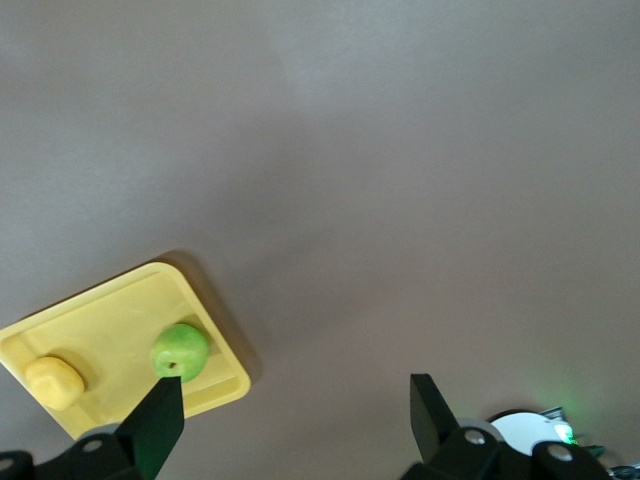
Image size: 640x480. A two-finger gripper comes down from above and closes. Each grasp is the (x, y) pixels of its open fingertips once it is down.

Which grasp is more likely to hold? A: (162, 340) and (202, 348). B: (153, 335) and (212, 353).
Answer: B

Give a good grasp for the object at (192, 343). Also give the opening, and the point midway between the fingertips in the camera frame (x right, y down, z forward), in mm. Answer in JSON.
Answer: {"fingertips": [[152, 341], [212, 351]], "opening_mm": 90, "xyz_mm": [-208, 157, 574]}

